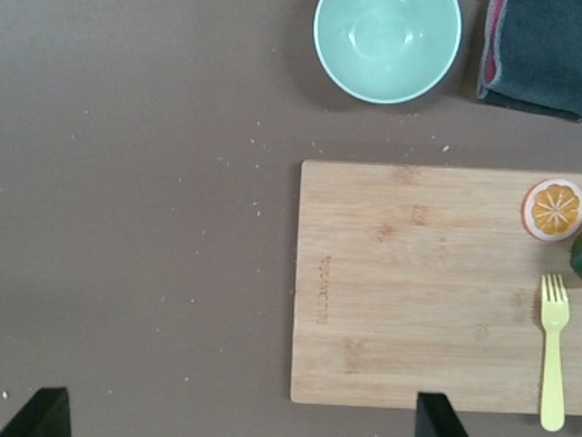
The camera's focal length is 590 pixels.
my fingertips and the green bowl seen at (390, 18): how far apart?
16.3 inches
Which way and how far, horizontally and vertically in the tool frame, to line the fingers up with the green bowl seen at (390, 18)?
4.1 inches to the right / 6.6 inches up
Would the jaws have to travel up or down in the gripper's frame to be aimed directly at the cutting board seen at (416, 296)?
down
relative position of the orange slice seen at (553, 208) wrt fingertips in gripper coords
10.1 inches to the right / 0.1 inches up / 14.5 inches forward
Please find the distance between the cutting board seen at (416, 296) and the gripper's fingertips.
16.3 inches
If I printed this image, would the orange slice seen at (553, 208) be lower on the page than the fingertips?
no
